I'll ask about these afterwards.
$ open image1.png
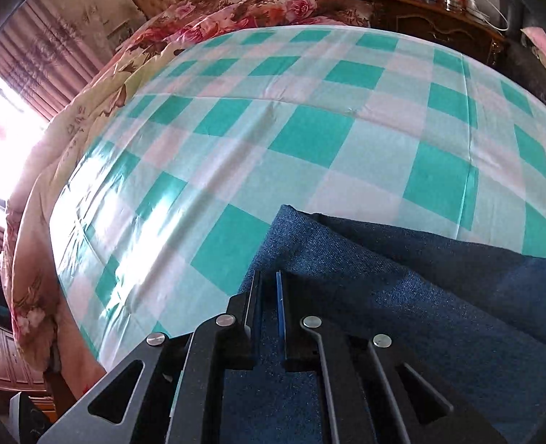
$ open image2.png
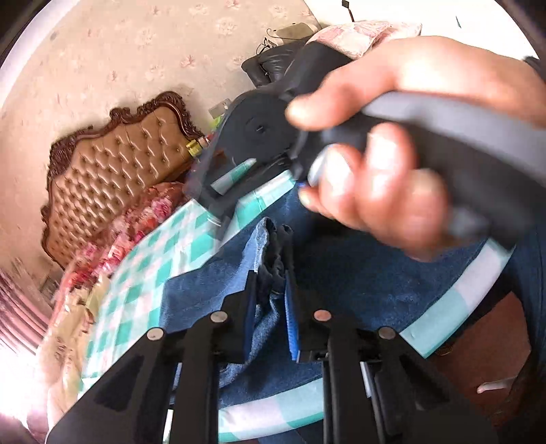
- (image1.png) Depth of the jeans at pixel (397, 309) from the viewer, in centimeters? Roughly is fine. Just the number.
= 9
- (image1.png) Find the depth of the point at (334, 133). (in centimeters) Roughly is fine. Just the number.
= 17
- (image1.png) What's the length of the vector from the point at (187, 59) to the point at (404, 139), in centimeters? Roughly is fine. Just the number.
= 45
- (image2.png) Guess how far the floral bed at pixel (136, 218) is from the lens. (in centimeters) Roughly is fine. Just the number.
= 95
